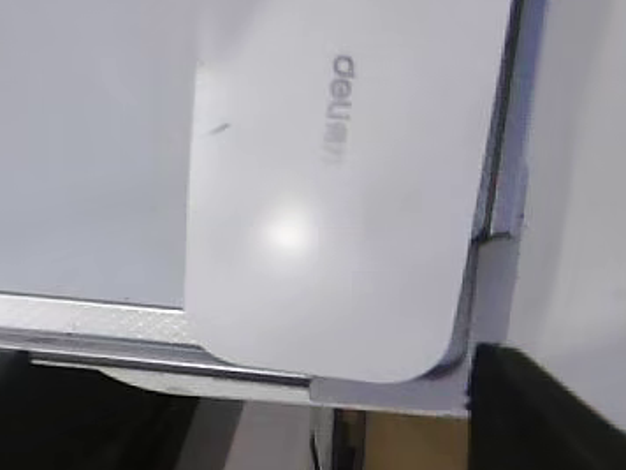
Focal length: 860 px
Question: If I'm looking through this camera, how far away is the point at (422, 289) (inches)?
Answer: 7.5

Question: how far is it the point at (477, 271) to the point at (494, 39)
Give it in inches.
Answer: 2.5

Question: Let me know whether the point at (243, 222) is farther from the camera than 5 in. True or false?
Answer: True

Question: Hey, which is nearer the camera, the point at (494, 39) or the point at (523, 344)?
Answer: point at (494, 39)

